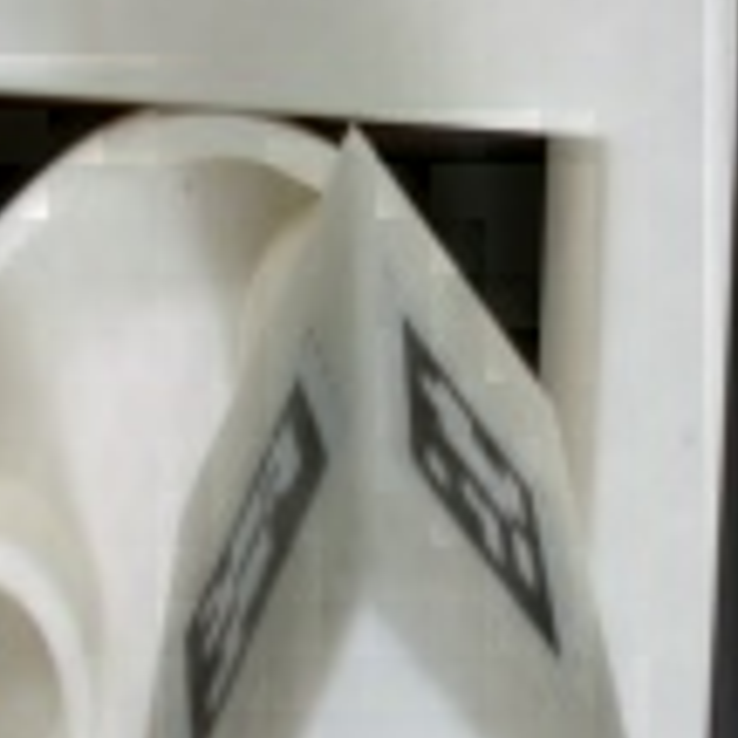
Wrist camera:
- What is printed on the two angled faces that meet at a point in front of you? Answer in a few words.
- Dark, blocky patterned markers
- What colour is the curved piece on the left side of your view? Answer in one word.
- White
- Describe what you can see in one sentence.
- A blurry close-up shows a pointed white object with a dark patterned marker on each of two angled faces, beside a curved white piece and a straight-edged white surface, with dark gaps behind.
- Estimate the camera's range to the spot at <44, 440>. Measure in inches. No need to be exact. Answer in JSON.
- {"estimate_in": 6}
